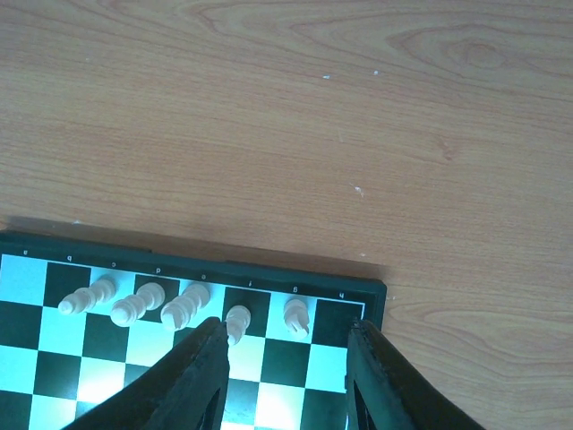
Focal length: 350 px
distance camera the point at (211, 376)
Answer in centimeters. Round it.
8
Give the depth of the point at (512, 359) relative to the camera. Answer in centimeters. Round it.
25
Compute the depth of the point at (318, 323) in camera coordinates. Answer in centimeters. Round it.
24
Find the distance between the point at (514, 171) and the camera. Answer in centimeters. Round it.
25
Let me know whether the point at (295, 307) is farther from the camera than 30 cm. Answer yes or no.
No
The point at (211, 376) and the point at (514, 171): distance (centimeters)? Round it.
26
